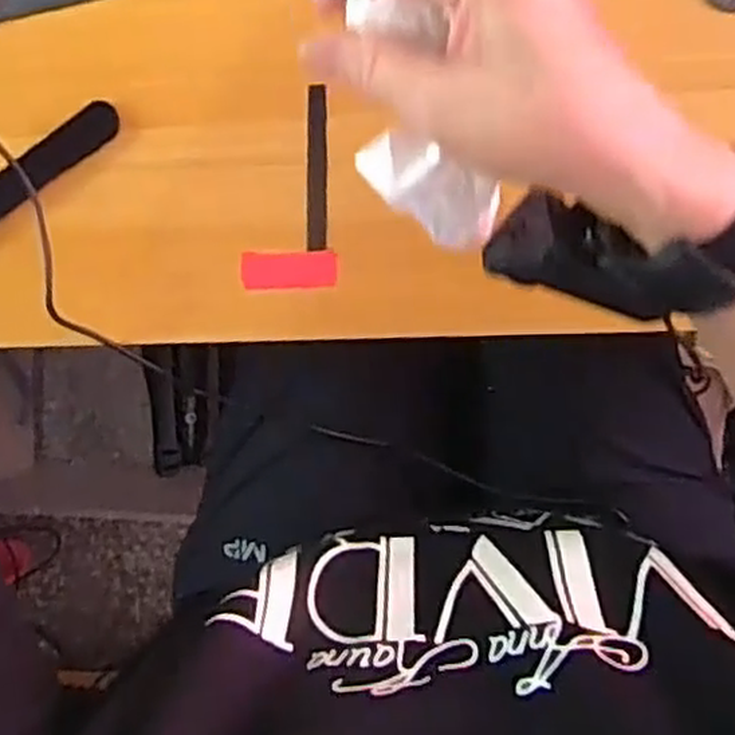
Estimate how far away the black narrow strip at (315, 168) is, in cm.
46.6
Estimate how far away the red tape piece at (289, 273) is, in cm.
47.3
